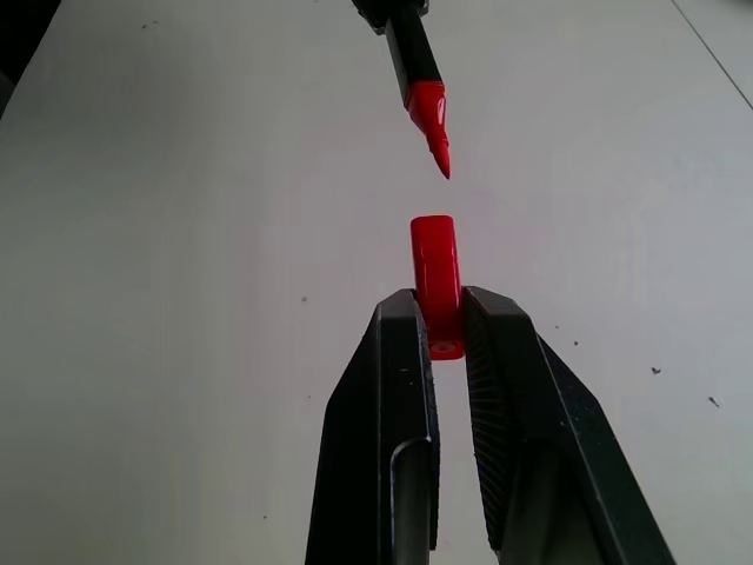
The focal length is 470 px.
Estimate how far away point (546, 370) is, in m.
0.068
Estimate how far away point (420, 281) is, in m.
0.098
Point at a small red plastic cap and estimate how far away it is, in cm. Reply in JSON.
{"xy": [432, 232], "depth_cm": 10.2}
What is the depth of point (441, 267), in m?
0.099
